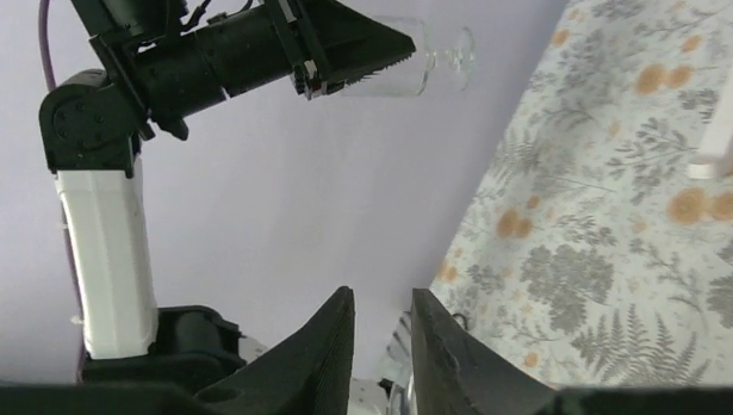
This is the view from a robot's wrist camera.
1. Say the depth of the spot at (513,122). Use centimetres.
83.7 centimetres
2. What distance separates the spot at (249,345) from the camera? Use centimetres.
54.9 centimetres
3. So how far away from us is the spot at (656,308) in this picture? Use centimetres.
49.1 centimetres
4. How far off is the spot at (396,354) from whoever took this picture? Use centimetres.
91.8 centimetres
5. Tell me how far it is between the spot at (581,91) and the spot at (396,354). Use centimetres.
53.4 centimetres
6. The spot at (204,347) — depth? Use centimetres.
48.7 centimetres
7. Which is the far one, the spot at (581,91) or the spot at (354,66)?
The spot at (581,91)
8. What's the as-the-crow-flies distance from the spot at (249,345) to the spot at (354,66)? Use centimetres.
31.4 centimetres
